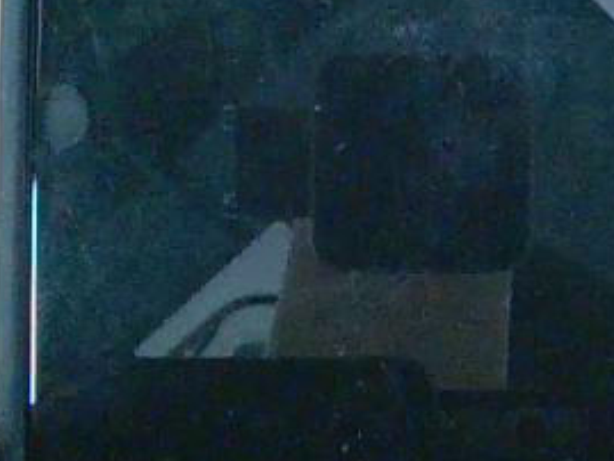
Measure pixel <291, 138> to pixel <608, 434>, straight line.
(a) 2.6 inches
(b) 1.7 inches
b

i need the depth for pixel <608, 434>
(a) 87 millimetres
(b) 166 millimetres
a

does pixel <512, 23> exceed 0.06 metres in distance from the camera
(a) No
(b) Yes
b

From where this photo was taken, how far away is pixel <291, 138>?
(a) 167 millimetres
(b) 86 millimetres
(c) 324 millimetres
b

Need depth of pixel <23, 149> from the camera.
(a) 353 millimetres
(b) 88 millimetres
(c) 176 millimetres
b

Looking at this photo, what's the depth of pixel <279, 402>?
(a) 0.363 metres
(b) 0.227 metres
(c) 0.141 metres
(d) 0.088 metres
d

